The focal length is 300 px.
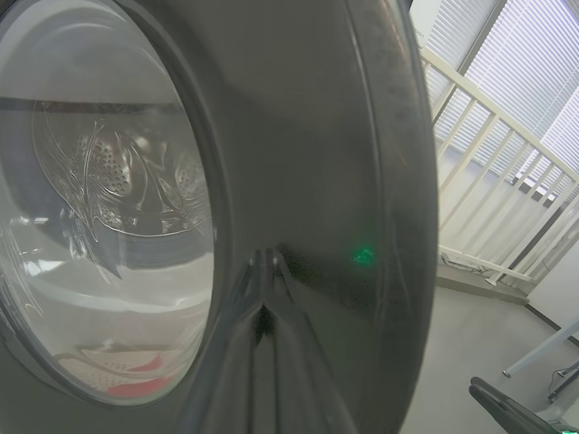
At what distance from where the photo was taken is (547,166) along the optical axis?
6.278 ft

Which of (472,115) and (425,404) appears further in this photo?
(472,115)

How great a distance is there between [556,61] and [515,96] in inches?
11.15

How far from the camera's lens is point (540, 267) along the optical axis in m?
2.309

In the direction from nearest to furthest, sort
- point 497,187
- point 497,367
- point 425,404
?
point 425,404 < point 497,367 < point 497,187

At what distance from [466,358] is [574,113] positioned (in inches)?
62.55

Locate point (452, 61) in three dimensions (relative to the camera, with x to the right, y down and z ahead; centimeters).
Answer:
(75.7, -72.6, 143.5)

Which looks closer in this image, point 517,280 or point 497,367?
point 497,367

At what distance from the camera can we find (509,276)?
2248 millimetres

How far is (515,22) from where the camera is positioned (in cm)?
144.5

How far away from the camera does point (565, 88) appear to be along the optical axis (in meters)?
1.696

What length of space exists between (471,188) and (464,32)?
86.7 centimetres

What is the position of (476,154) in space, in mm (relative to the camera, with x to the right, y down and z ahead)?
(1063, -358, 1752)

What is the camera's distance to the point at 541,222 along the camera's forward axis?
2.124m

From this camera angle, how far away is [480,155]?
69.43 inches

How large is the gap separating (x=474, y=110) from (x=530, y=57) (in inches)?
14.10

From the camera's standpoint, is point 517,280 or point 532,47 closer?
point 532,47

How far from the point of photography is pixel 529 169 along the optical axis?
6.206 ft

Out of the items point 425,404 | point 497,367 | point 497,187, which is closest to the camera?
point 425,404

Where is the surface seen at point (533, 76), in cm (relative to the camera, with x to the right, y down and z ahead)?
(127.2, -73.3, 160.4)

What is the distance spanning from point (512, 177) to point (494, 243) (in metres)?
0.472

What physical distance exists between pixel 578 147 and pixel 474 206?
2.466ft

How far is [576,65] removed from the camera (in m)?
1.650
